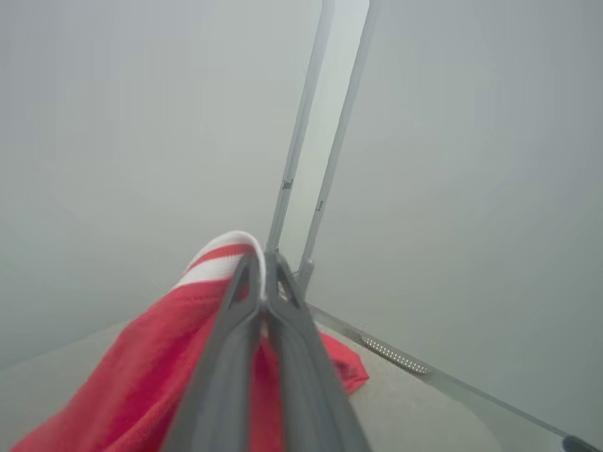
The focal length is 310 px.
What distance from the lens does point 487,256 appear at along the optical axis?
80.6 centimetres

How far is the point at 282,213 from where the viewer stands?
106.7 centimetres

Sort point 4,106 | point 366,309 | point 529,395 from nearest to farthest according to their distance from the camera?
point 4,106 → point 529,395 → point 366,309

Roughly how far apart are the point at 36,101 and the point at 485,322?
991 mm

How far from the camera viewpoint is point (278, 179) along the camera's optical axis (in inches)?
37.60

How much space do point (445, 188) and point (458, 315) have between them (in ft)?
1.084

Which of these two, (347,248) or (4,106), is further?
(347,248)

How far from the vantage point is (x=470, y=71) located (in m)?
0.776

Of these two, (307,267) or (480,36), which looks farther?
(307,267)

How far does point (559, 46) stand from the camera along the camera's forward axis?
2.237 ft

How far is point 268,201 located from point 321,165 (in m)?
0.217

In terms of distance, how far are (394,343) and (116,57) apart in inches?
37.92

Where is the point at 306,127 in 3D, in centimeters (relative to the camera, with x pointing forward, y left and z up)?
(102.2, -1.6, 32.5)

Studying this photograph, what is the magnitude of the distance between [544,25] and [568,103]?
0.180 meters

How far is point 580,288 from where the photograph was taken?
719 mm

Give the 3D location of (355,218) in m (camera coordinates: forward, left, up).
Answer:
(0.967, -0.162, 0.022)

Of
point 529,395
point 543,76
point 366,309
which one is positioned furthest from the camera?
point 366,309

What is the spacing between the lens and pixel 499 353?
803 millimetres

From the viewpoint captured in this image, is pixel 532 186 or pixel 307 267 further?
pixel 307 267

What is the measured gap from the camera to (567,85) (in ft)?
2.241

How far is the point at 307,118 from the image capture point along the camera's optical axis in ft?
3.285

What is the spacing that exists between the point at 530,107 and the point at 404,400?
685 millimetres

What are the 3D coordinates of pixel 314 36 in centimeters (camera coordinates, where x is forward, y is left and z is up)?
(88.5, -3.7, 54.7)
